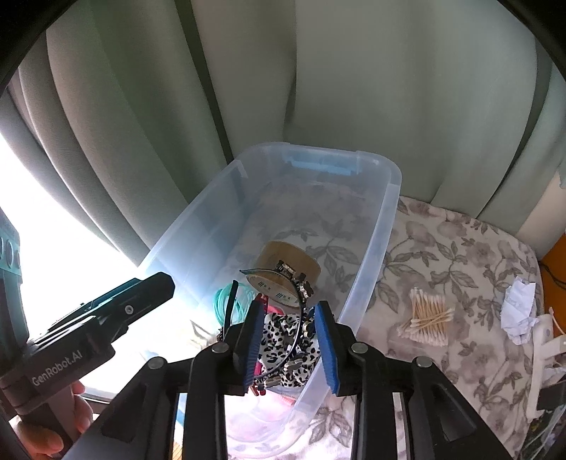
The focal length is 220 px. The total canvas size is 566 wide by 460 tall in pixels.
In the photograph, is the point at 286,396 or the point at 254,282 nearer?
the point at 286,396

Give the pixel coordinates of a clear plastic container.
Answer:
(375, 226)

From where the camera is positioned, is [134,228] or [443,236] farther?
[443,236]

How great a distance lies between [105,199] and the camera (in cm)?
17.5

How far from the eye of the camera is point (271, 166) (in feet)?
0.956

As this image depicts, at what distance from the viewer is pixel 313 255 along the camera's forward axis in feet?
1.166

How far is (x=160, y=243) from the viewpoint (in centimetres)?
20.8

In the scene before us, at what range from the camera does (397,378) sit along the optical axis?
64 mm

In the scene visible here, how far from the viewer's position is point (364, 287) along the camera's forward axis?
0.137 m

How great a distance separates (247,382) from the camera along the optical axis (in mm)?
71

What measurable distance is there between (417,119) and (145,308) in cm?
37.0

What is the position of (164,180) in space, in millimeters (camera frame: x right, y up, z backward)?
(-154, 86, -232)

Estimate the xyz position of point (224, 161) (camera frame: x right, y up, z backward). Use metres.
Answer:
(-0.112, 0.159, -0.359)

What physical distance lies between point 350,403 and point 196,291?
264 millimetres

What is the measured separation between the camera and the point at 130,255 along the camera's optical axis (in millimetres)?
235

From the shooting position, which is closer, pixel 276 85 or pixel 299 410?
pixel 299 410

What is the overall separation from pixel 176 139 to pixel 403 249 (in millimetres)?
394

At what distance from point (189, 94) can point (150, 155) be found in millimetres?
115

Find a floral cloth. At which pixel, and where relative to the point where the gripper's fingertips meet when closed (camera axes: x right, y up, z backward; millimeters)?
(460, 255), offset (302, 26, -160)
